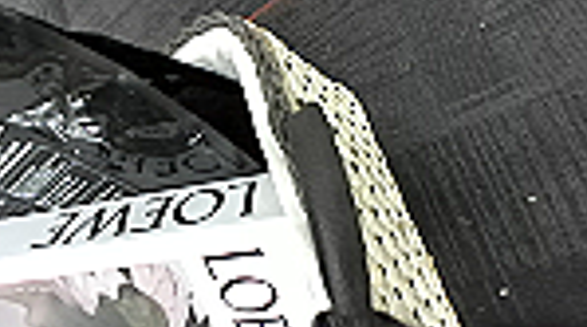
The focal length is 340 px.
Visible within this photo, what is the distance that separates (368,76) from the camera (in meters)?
0.41

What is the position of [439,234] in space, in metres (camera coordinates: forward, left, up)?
(0.376, -0.160, -0.078)

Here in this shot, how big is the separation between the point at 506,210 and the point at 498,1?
20.9cm

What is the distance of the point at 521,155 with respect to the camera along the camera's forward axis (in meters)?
0.34

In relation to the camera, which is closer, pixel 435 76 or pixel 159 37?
pixel 435 76

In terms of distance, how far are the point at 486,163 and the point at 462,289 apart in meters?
0.14

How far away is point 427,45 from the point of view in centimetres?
37.3

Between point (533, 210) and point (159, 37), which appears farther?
point (159, 37)

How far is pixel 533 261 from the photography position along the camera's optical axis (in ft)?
1.10

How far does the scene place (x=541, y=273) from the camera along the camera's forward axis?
1.093 feet

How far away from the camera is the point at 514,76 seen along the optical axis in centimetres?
33.7

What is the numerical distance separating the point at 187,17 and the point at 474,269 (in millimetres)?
517

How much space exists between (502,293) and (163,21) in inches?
23.24

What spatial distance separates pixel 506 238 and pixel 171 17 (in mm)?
546

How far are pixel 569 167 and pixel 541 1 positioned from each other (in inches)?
6.26

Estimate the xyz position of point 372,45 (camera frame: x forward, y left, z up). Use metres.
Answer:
(0.401, -0.092, 0.139)

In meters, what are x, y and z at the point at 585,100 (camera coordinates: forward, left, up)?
(0.311, -0.267, 0.058)

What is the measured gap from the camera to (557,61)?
31.9 centimetres

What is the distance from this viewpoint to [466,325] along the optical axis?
368mm

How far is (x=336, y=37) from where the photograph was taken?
42.0 centimetres

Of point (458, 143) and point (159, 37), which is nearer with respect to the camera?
point (458, 143)
